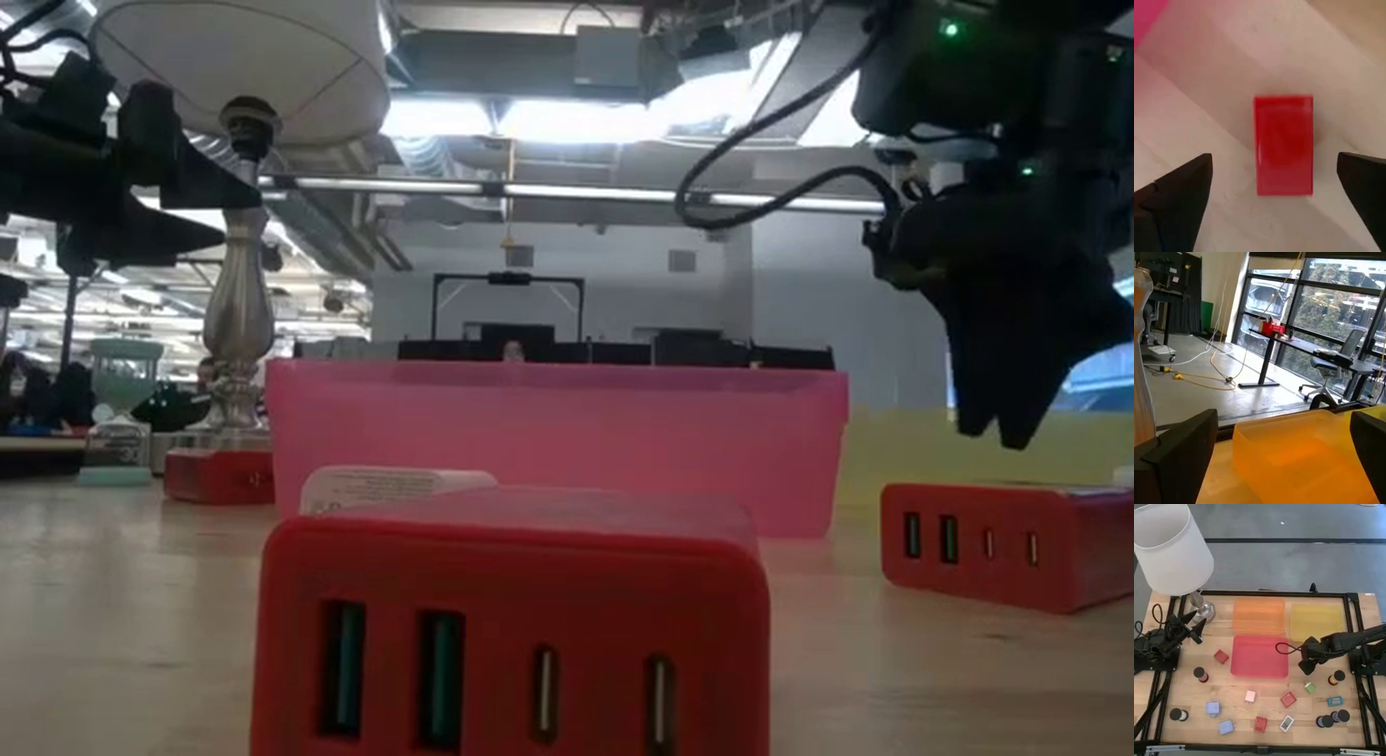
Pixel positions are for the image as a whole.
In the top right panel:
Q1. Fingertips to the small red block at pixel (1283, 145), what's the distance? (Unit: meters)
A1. Roughly 0.027 m.

